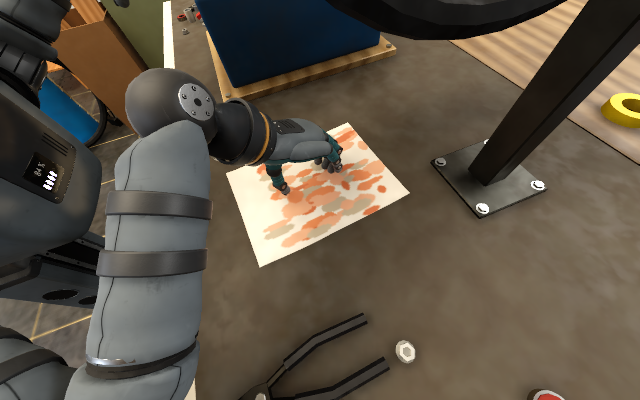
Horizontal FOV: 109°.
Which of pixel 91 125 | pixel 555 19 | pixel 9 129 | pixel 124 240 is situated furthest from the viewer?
pixel 91 125

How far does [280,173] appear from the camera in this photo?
33.1 centimetres

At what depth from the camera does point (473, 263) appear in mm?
305

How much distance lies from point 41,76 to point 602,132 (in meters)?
0.957

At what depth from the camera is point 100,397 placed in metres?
0.121

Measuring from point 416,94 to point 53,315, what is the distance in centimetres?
196.7

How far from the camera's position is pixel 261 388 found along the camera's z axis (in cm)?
24.8

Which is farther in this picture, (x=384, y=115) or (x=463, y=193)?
(x=384, y=115)

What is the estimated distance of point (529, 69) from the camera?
0.504 meters

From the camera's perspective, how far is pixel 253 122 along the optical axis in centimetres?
20.9

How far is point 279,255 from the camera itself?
33.4cm

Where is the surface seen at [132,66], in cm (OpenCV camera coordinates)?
(-129.0, -91.8, 157.5)

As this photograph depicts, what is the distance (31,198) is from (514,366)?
0.612 metres

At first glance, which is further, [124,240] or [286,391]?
[286,391]

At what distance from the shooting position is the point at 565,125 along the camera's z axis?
16.25 inches

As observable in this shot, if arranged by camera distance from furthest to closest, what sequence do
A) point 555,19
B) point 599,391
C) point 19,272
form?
point 555,19 → point 19,272 → point 599,391

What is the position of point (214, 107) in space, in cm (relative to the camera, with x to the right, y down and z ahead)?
(-8.3, -7.3, 18.1)

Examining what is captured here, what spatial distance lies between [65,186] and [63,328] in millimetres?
1431

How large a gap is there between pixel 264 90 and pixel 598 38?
510 mm

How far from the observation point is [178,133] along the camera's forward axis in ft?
0.511

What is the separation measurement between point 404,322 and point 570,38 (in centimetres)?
32.6

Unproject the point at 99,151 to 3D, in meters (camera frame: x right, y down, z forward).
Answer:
(-1.807, -0.397, 1.876)

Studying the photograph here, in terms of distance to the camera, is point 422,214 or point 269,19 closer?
point 422,214
